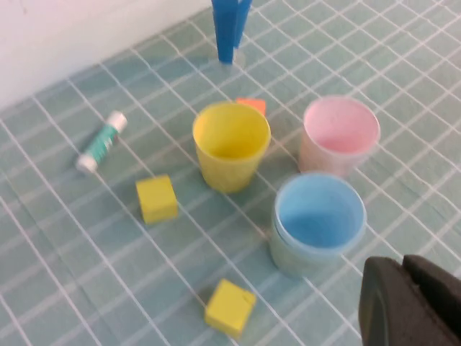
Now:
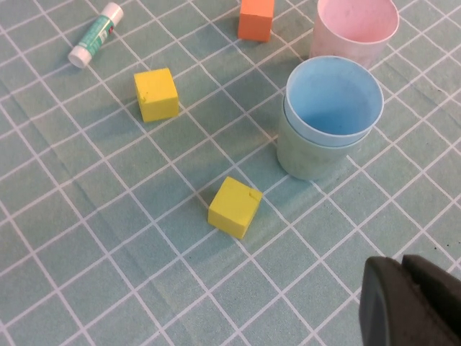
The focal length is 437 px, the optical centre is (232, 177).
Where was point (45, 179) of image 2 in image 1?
[52, 283]
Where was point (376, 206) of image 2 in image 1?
hidden
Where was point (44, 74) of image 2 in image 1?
[52, 181]
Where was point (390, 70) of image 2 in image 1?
[375, 164]
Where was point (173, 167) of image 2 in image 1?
[172, 267]
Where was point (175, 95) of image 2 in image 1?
[173, 200]
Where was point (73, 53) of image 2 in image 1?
[80, 162]
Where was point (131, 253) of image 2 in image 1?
out of view
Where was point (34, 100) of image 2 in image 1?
[43, 205]
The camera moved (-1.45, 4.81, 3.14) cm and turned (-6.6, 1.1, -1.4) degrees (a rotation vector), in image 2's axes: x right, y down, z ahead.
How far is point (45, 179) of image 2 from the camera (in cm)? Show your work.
Match in image 1: (52, 283)
Lens distortion: small
With the camera's turn undone = (52, 283) rotated by (6.6, -1.1, 1.4) degrees = (44, 227)
Parallax in y = 227 - 179 = 48 px
Pixels from centre = 227 - 177 = 50 px
Depth = (focal length * move down - pixels from centre * move ahead) / parallax = (437 * 4.81 - 50 * 3.14) / 48 = (2101.97 - 157) / 48 = 1944.97 / 48 = 40.5 cm
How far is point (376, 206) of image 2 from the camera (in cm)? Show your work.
Match in image 1: hidden, so can't triangulate
Depth by eye: about 41.9 cm
